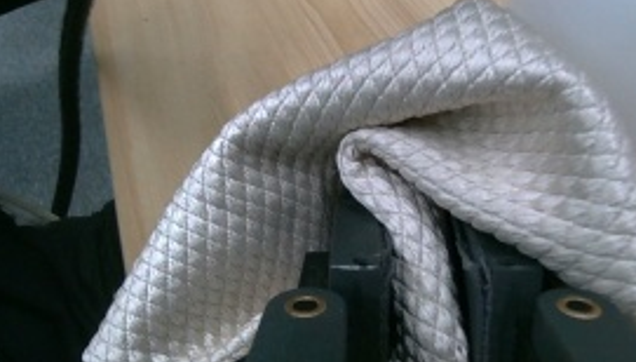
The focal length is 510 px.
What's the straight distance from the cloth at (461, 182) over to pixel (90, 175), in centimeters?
123 centimeters
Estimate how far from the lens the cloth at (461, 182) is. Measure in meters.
0.08 meters
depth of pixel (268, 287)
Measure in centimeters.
10 centimeters
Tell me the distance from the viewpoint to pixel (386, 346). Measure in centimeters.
8 centimeters
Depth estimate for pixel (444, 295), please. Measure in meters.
0.08 meters
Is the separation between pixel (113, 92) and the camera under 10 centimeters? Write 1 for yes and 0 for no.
0
